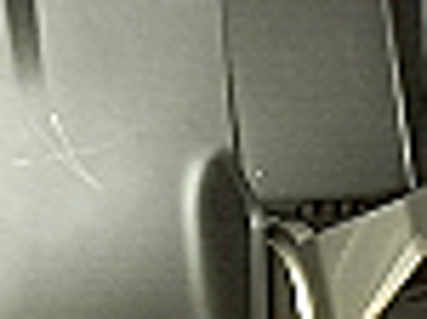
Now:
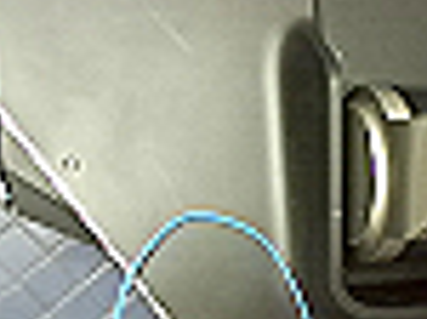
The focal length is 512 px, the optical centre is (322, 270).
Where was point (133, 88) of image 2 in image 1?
[38, 234]
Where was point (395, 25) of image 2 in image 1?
[312, 138]
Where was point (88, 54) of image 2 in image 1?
out of view
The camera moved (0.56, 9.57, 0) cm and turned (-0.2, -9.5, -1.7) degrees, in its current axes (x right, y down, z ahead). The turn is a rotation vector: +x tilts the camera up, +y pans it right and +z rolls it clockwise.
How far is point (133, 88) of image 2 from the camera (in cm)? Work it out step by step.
In image 1: (38, 234)
Lens distortion: small
With the camera's turn undone = (38, 234) rotated by (0.2, 9.5, 1.7) degrees = (142, 228)
Shift in y = 228 - 88 = 140 px
Pixels from centre = 228 - 270 = -42 px
Depth = (focal length × move down - pixels from centre × move ahead) / shift = (512 × 9.57 - (-42) × 0) / 140 = (4899.84 - 0) / 140 = 4899.84 / 140 = 35.0 cm
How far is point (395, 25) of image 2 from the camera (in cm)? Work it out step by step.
In image 1: (312, 138)
Lens distortion: small
With the camera's turn undone = (312, 138) rotated by (0.2, 9.5, 1.7) degrees = (401, 136)
Shift in y = 136 - 25 = 111 px
Pixels from centre = 136 - 270 = -134 px
Depth = (focal length × move down - pixels from centre × move ahead) / shift = (512 × 9.57 - (-134) × 0) / 111 = (4899.84 - 0) / 111 = 4899.84 / 111 = 44.1 cm
